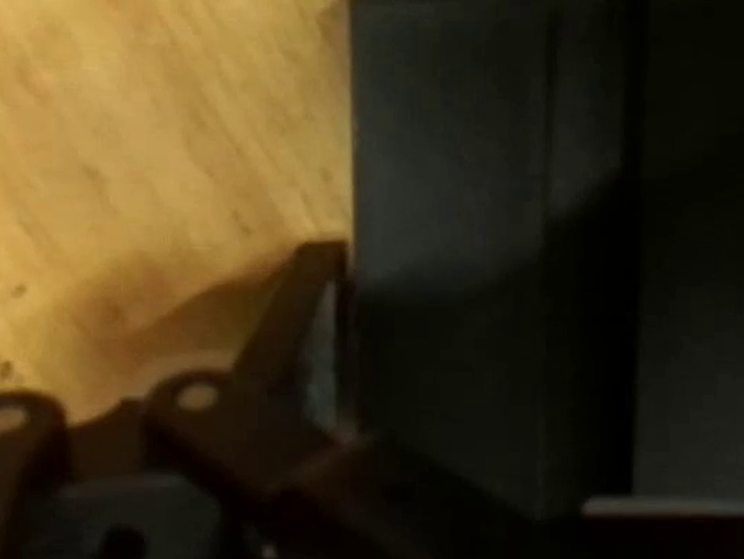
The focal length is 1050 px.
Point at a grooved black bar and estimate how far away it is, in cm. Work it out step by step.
Location: (491, 66)
Edge pixels: (357, 252), (625, 248)
Apparent span = √((625 − 357)² + (252 − 248)²) = 268 px
True span ≈ 3.8 cm
Distance = focal length × true span / apparent span = 1050 × 3.8 / 268 = 14.9 cm
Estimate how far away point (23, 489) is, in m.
0.096
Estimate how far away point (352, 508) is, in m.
0.088
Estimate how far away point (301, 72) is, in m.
0.149
